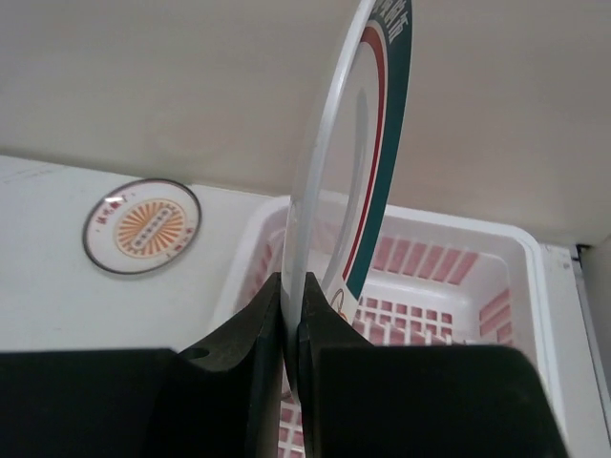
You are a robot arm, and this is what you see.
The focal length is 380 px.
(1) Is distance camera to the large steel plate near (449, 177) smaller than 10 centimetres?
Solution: no large steel plate in this image
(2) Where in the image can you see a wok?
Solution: not in the image
(3) i need the depth for pixel (120, 257)
[centimeters] A rough figure will do.
Solution: 55 centimetres
(4) Do you have the dark-rimmed white plate in sight?
Solution: yes
